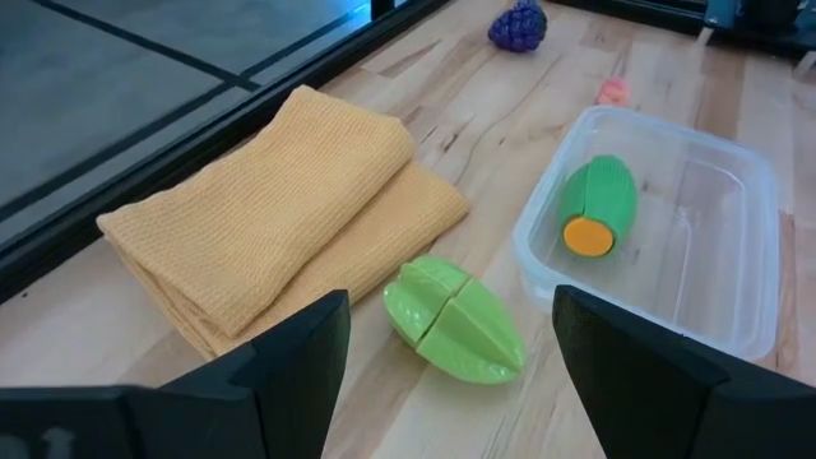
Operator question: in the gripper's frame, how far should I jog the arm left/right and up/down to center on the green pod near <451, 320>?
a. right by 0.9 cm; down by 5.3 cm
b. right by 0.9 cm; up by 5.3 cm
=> a
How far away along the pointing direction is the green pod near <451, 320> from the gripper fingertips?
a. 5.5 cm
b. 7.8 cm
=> b
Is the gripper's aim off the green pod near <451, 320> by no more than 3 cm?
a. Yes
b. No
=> b
